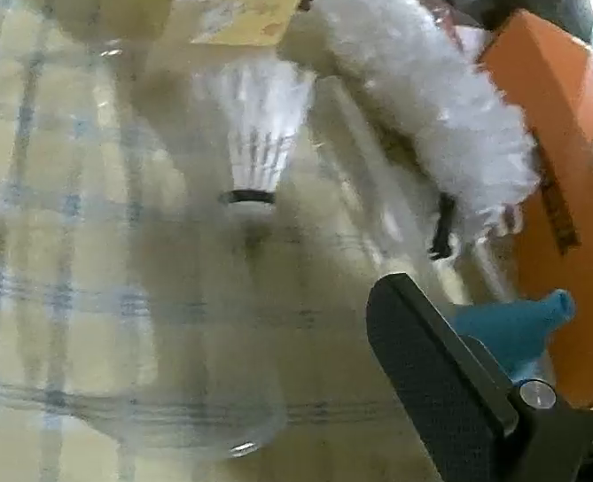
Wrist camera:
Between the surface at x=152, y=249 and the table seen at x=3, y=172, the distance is 8 cm.
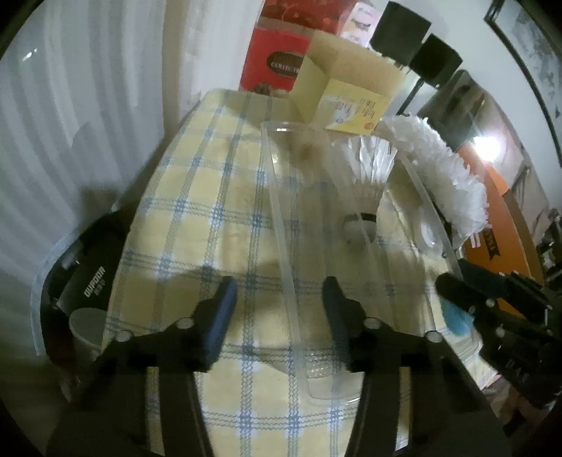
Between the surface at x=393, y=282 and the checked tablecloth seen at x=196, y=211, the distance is 17 cm.
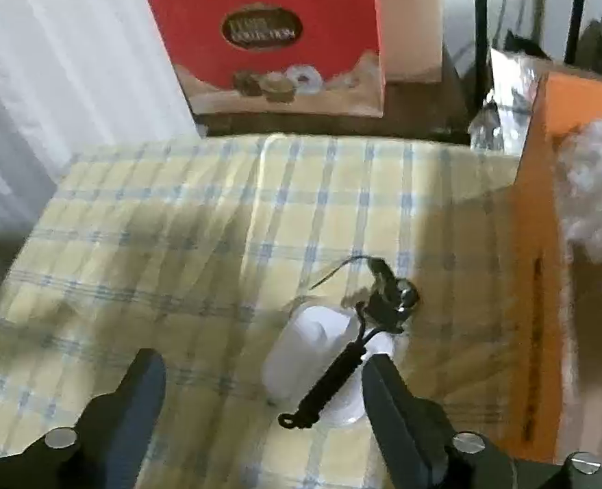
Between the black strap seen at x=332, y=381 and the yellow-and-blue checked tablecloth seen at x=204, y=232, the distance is 15 cm.
